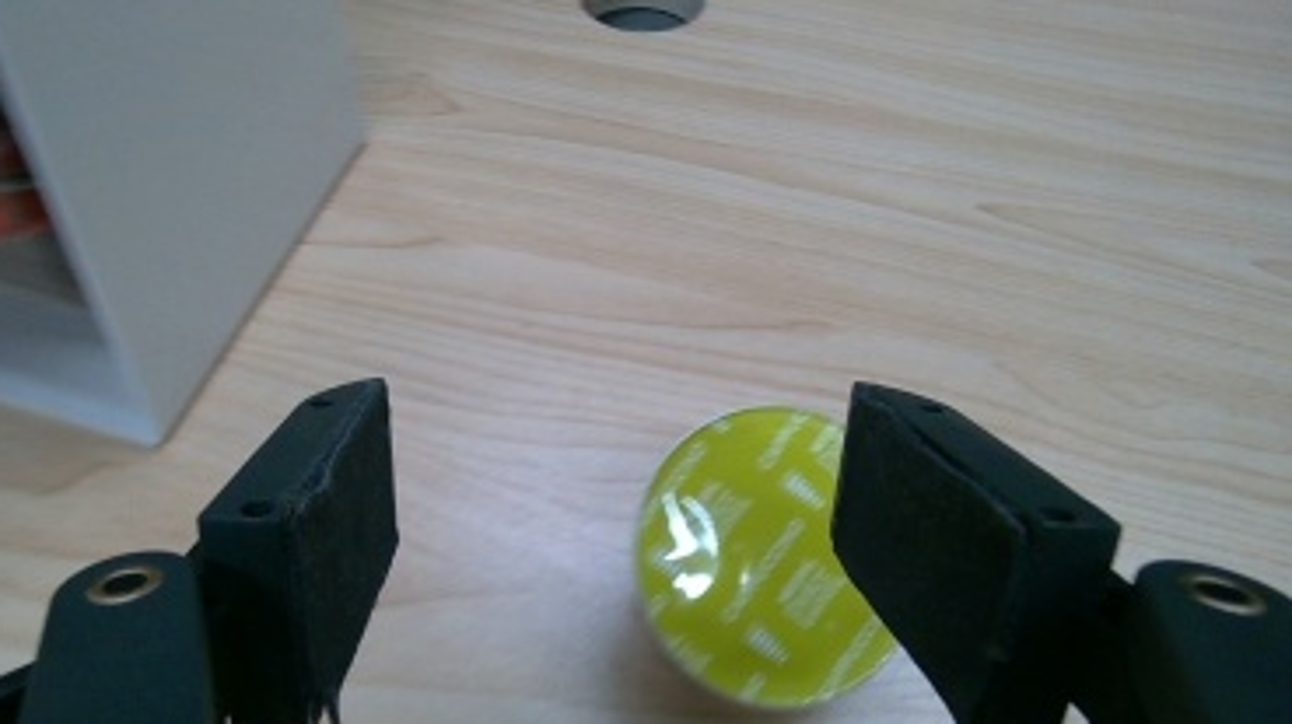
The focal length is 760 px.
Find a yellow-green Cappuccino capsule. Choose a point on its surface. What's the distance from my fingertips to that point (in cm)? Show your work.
Where the fingertips would meet: pixel (611, 467), depth ≈ 11.2 cm
Yellow-green Cappuccino capsule: pixel (768, 627), depth ≈ 13.2 cm
Ahead = object depth − fingertip depth = 13.2 − 11.2 = 2.0 cm
Right of the fingertips ≈ 2.9 cm
Down from the fingertips ≈ 3.0 cm
Total distance = √(ahead² + right² + down²) = √(2.0² + 2.9² + 3.0²) = 4.6 cm
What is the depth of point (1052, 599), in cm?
7.1
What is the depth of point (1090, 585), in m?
0.070
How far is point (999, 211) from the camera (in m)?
0.234
